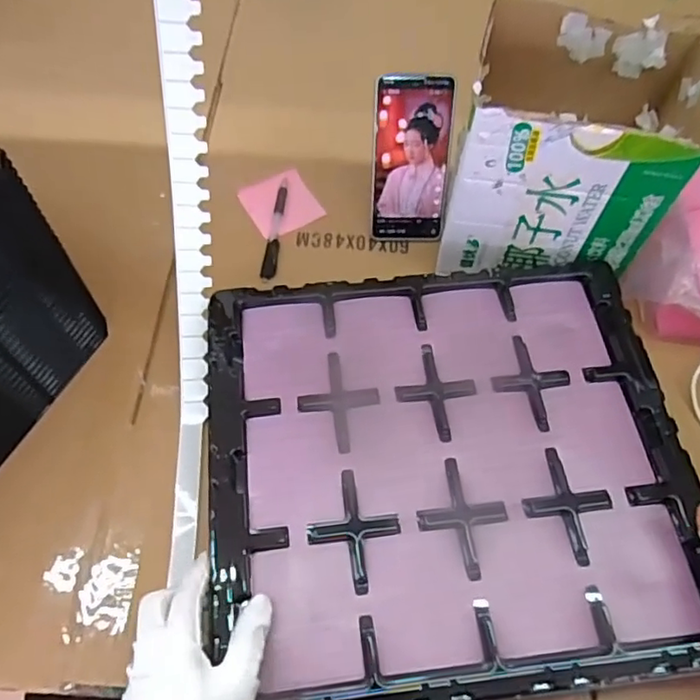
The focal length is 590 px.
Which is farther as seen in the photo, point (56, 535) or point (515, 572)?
point (56, 535)

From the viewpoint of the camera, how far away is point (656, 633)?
0.41 metres

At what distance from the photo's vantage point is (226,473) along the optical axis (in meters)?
0.46

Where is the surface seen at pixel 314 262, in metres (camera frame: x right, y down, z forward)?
(-0.038, -0.095, 0.638)

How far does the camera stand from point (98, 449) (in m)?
0.53

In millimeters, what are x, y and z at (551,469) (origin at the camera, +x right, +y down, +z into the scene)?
(159, 94, 468)

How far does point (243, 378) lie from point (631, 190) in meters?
0.36

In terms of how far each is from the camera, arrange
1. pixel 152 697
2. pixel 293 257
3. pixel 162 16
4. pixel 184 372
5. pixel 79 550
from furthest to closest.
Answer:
pixel 293 257
pixel 184 372
pixel 79 550
pixel 162 16
pixel 152 697

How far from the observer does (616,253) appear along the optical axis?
557mm

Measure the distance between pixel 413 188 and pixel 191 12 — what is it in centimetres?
28.2

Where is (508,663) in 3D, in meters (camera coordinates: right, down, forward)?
(0.107, 0.212, 0.401)

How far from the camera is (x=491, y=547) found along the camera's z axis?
0.44 m

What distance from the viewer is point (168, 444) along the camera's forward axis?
1.740ft

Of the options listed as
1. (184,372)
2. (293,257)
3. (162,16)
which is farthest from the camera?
(293,257)

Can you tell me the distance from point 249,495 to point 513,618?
210 millimetres

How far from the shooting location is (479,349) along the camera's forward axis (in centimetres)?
52.0

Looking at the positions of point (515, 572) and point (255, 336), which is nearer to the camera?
point (515, 572)

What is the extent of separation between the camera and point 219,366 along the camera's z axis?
0.51m

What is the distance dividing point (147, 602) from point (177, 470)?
13.5 cm

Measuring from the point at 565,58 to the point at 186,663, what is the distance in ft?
1.86

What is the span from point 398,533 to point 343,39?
688 millimetres

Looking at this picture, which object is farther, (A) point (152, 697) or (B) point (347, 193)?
(B) point (347, 193)

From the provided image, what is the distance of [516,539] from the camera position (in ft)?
1.45
